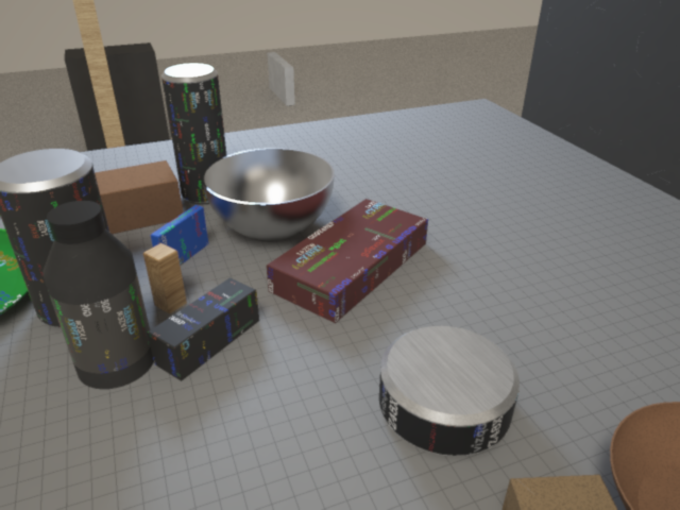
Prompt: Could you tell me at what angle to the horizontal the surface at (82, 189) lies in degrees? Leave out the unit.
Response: 90

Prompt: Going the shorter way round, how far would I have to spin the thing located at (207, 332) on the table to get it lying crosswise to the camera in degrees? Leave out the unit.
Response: 55

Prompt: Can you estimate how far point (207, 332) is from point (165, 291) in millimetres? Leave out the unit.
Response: 65

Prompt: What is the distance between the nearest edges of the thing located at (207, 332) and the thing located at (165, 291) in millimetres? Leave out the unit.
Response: 35

